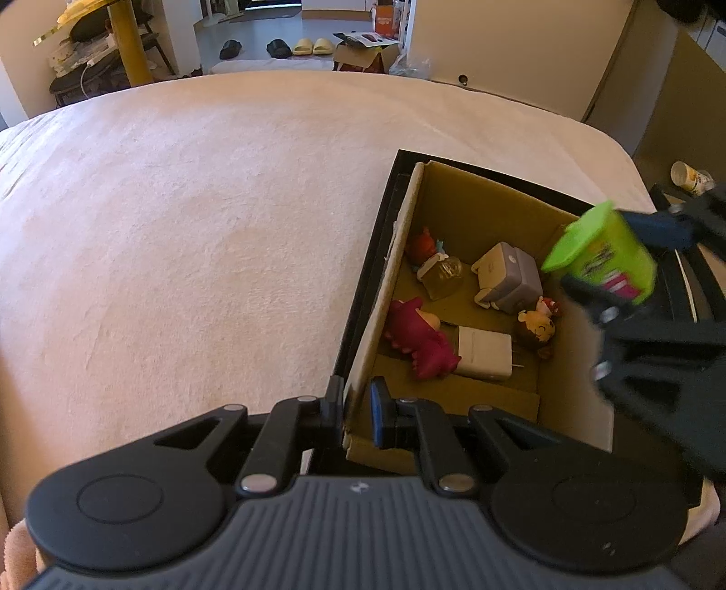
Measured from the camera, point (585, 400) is 169 mm away.
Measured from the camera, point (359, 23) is 1640 mm away.
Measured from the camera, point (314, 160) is 350 mm away.
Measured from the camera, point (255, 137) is 372 mm away.
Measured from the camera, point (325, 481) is 60 mm away.
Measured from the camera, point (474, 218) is 237 mm away.
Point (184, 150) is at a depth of 361 mm.
